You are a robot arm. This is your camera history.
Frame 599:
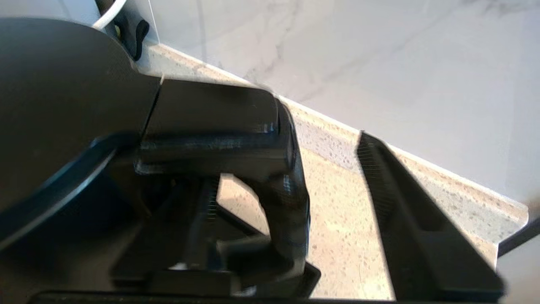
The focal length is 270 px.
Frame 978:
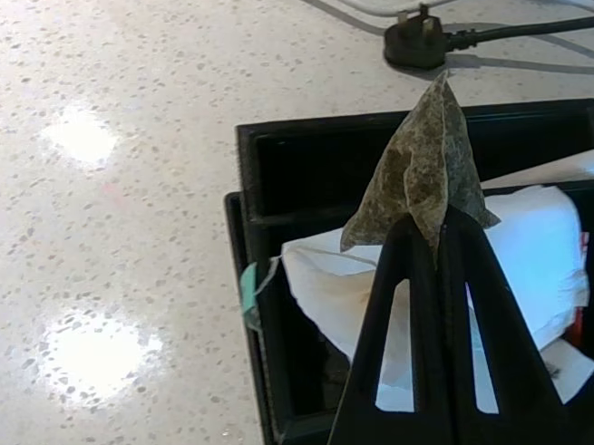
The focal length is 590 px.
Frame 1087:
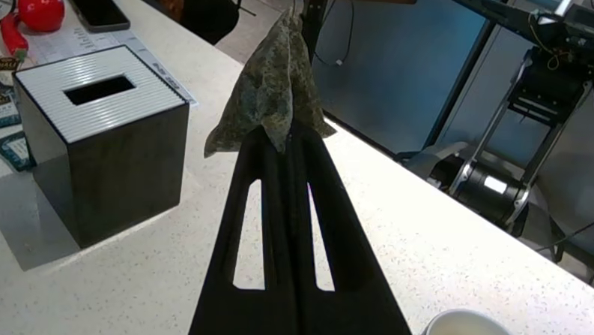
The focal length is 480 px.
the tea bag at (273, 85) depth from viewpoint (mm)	121
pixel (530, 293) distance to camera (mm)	606
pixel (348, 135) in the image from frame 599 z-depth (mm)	283
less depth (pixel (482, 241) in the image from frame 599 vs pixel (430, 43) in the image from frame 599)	pixel (430, 43) in the image from frame 599
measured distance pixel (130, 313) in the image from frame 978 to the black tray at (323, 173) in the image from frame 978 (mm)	121
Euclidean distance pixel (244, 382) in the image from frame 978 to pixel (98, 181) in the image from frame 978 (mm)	134
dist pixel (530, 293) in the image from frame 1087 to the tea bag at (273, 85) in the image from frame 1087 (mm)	584
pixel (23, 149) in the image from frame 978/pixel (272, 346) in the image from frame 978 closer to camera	pixel (272, 346) in the image from frame 978
